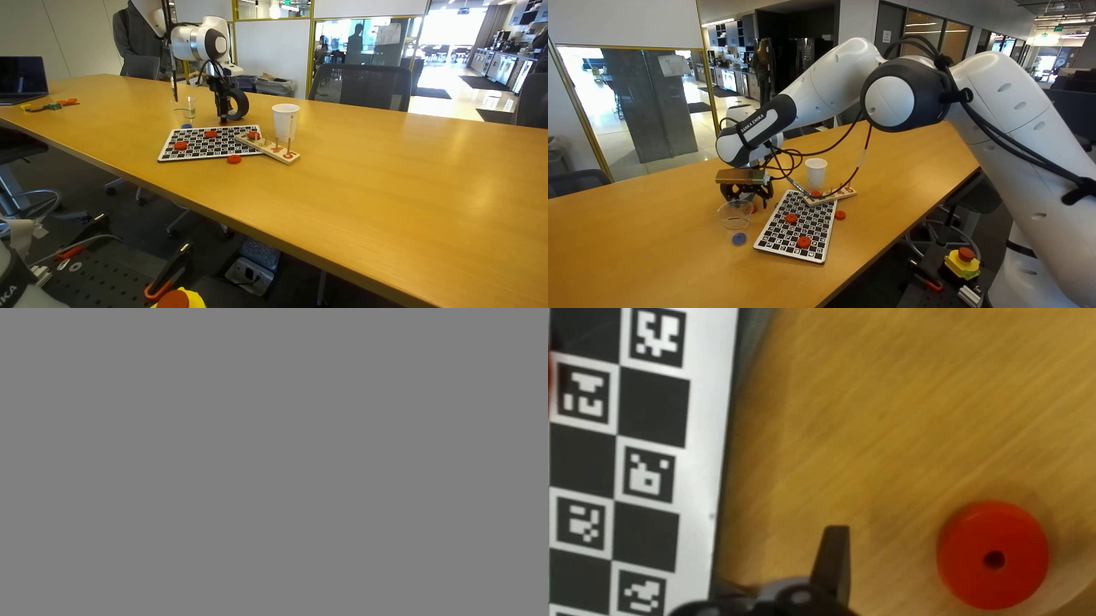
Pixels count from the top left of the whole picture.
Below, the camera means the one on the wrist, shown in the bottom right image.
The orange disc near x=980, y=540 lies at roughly 169 mm from the camera.
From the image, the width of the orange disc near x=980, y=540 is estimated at 37 mm.
